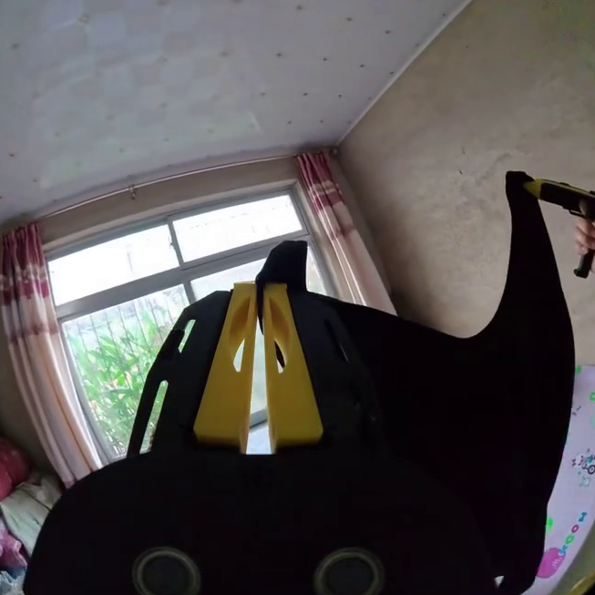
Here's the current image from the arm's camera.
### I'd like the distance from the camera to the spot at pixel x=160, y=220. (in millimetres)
2430 millimetres

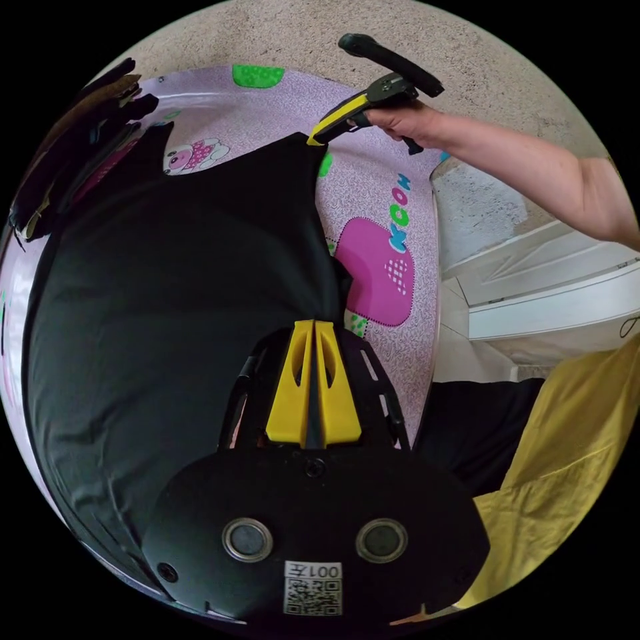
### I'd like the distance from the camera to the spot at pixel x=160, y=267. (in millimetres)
167 millimetres

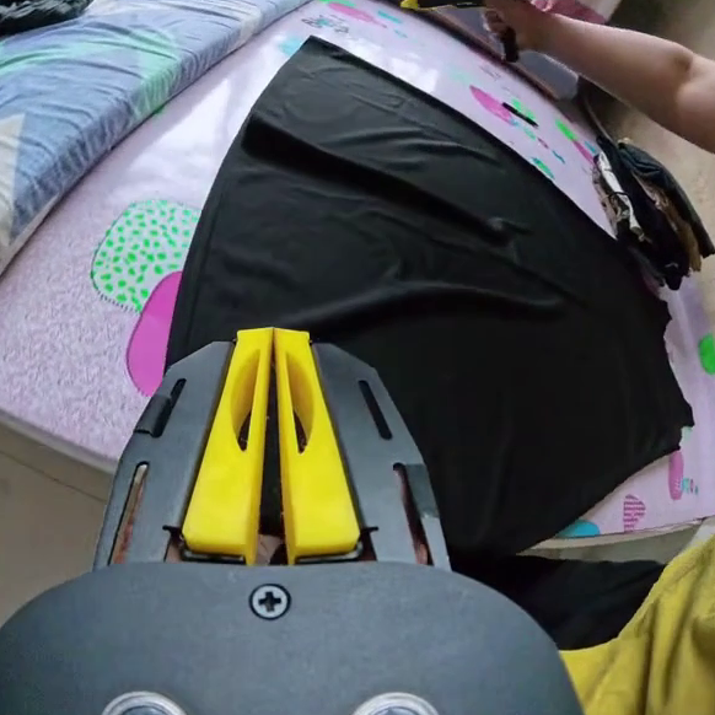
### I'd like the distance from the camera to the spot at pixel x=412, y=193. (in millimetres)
490 millimetres

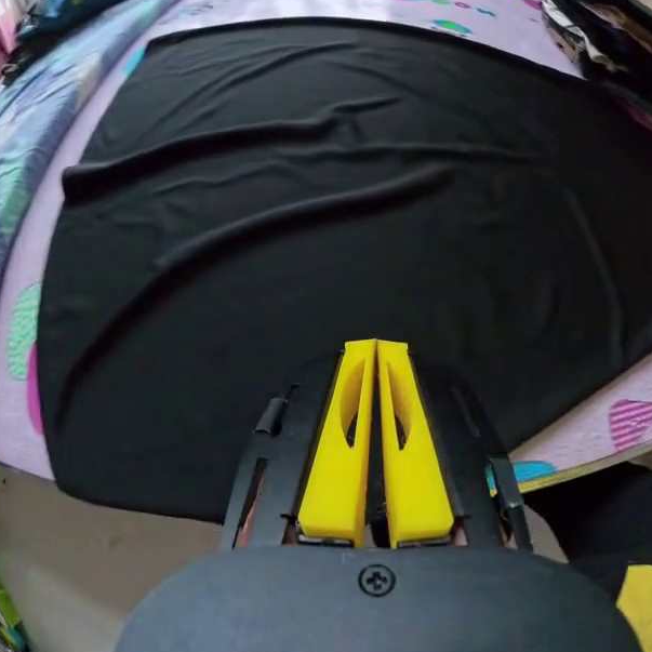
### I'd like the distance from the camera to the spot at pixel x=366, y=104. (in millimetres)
375 millimetres

